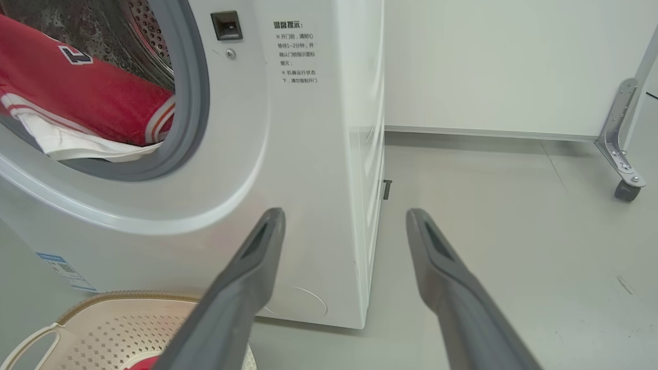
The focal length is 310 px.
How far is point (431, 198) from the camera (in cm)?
77.7
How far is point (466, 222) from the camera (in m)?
0.70
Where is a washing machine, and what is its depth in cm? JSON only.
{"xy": [259, 38], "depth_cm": 24.8}
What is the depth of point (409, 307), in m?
0.55
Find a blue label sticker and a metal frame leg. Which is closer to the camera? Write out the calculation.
Blue label sticker: at (56, 261), depth ≈ 53.0 cm
Metal frame leg: at (607, 143), depth ≈ 76.4 cm
Comparison: 53.0 < 76.4
Closer: blue label sticker
